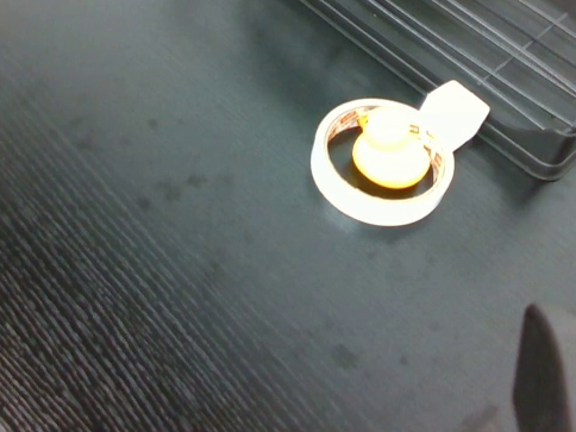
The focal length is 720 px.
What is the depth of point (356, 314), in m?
0.424
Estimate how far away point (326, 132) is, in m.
0.479
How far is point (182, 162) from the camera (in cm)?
47.1
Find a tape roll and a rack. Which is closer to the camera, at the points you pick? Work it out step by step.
Tape roll: pixel (367, 208), depth ≈ 45.9 cm
Rack: pixel (528, 6), depth ≈ 61.2 cm
Depths: 45.9 < 61.2
Closer to the camera: tape roll
